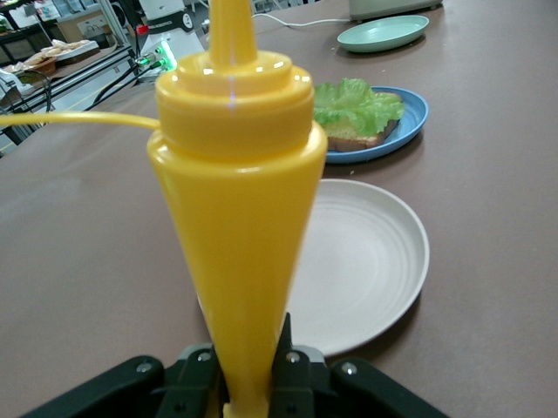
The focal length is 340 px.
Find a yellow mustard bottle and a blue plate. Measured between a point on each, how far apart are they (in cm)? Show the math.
Yellow mustard bottle: pixel (237, 150), depth ≈ 8.4 cm
Blue plate: pixel (415, 115), depth ≈ 44.5 cm
Gap across the image ≈ 21.9 cm
Depth gap = 44.5 − 8.4 = 36.1 cm
Straight-line distance = √(gap across the image² + depth gap²) = √(21.9² + 36.1²) = 42.2 cm
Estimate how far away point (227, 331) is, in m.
0.112
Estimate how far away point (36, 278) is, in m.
0.375
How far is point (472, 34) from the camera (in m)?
0.664
